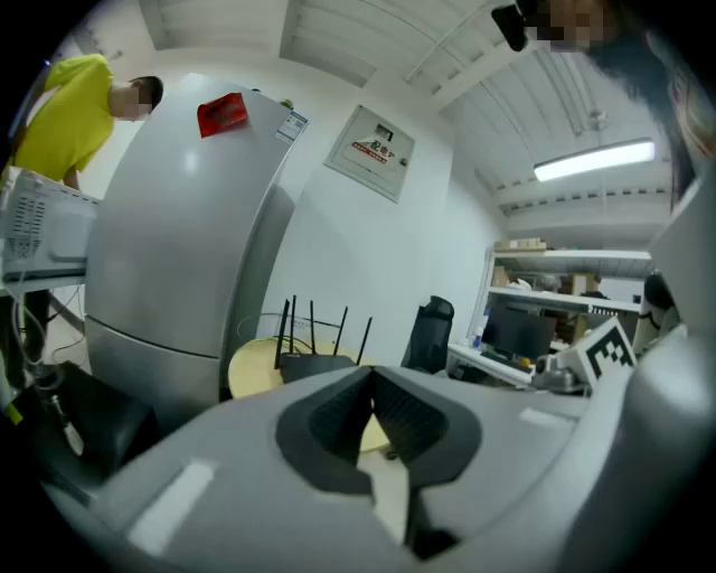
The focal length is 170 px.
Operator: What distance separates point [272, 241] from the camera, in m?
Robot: 0.855 meters
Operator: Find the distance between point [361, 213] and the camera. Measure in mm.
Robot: 848 millimeters
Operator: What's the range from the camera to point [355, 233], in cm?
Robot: 84.6 centimeters
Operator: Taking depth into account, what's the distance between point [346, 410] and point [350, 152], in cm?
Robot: 105.1 centimeters
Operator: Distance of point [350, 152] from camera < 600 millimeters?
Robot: no
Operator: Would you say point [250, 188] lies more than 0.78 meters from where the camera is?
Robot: no
